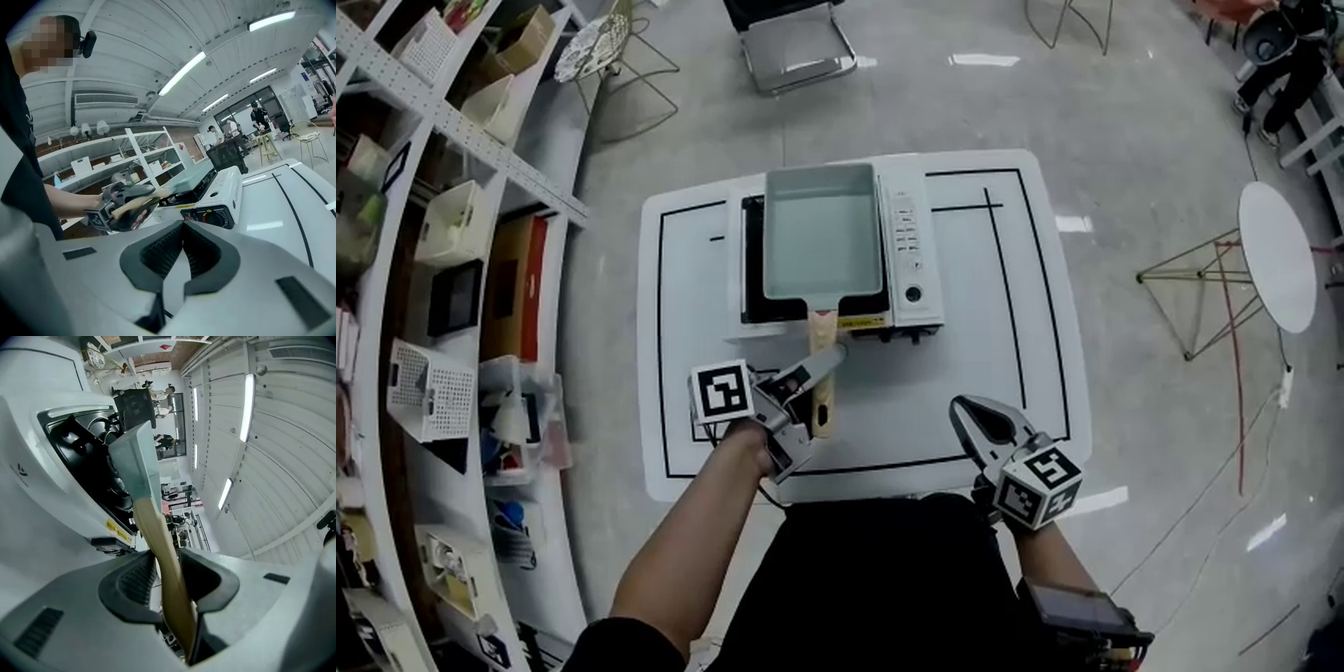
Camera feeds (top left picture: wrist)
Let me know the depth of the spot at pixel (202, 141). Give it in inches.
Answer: Around 163.0 inches.
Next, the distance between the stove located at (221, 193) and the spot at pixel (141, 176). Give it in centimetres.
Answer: 215.5 centimetres or so.
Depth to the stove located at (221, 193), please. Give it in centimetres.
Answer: Close to 21.6 centimetres.
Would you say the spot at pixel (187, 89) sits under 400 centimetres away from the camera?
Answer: Yes
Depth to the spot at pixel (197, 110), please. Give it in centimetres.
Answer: 379.9 centimetres.
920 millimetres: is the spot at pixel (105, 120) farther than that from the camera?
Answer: Yes
